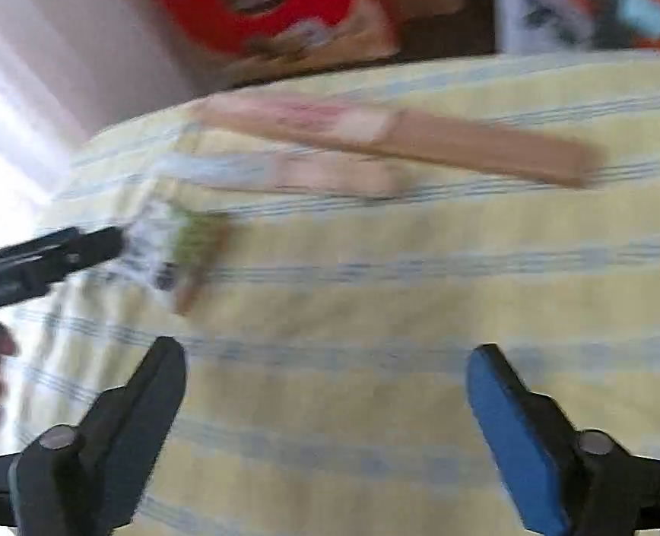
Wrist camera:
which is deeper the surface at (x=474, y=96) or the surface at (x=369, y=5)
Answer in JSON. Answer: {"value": "surface at (x=369, y=5)"}
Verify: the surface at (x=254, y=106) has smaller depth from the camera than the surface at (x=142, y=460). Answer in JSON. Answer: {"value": false}
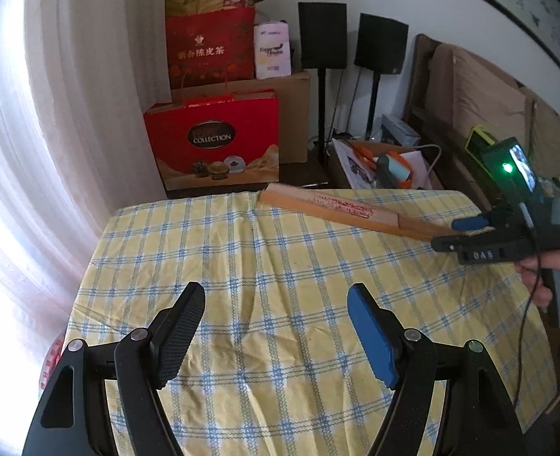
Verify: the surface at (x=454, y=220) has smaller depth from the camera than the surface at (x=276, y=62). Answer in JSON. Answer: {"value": true}
